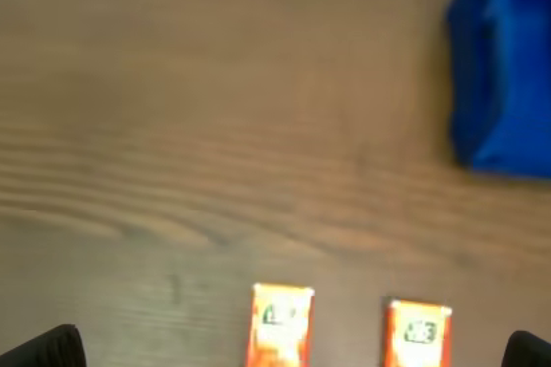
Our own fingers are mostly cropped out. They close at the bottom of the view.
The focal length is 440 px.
Q1. how far forward along the tool axis is the small box at (417, 360) relative to the finger tips
Answer in inches. Roughly is fine. Reply in plain English.
A1. 5 inches ahead.

Q2. To get the tool pointing straight at the small box at (417, 360), which way do I go and by how much? Answer in inches. Roughly is fine. Reply in plain English.
A2. Move the gripper 3 inches right and 5 inches down.

